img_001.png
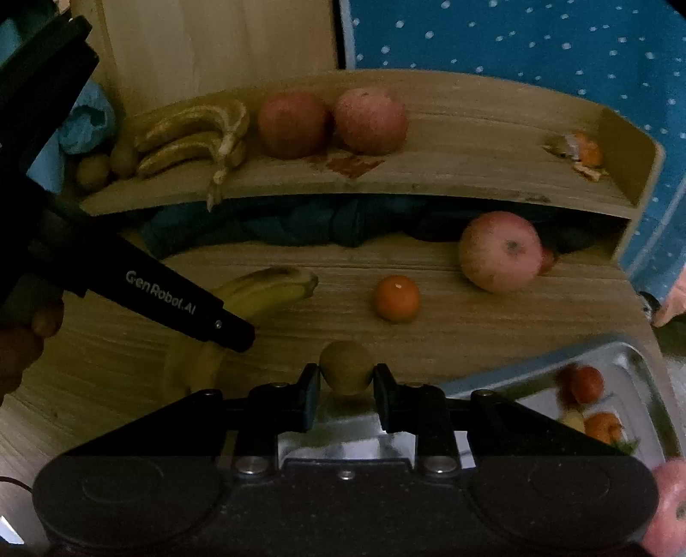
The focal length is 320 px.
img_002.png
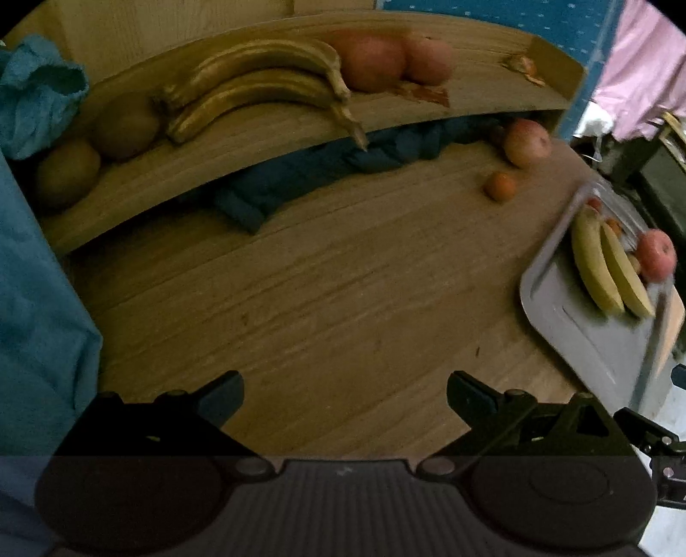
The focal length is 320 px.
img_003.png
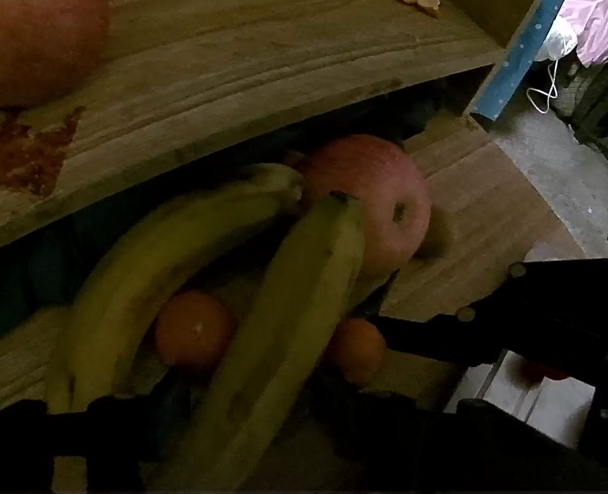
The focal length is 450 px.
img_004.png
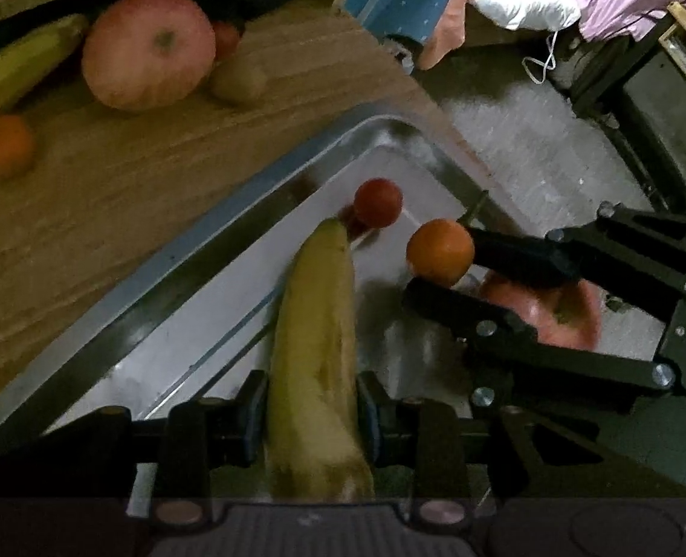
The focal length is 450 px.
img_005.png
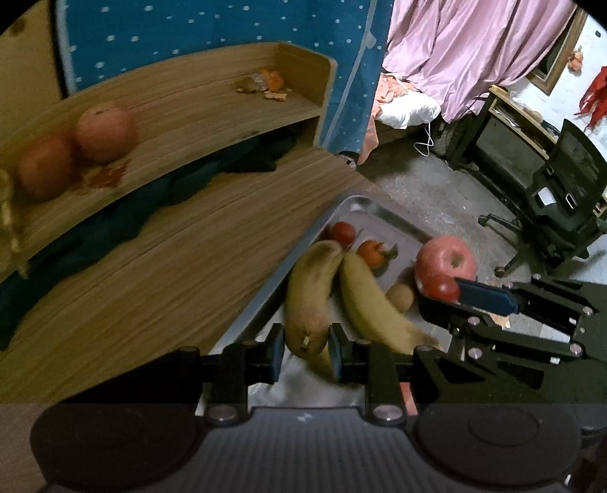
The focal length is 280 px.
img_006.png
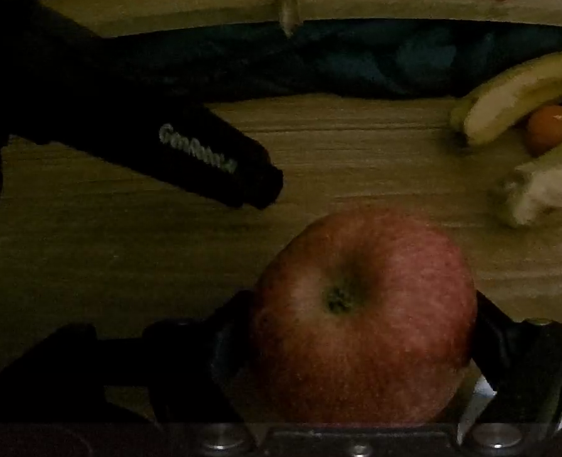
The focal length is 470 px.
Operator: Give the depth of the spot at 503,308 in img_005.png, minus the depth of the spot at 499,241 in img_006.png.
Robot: -2.1in
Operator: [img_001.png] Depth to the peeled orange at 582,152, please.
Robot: about 9.4in
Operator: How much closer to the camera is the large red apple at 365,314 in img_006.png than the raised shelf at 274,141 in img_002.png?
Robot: 4.5in
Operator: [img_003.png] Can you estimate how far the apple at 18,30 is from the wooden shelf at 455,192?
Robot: about 9.5in
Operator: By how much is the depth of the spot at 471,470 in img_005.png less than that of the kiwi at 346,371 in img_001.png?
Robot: 4.0in
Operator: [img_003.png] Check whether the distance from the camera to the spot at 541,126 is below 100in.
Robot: yes
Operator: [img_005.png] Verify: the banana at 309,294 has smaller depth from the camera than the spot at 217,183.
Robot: yes
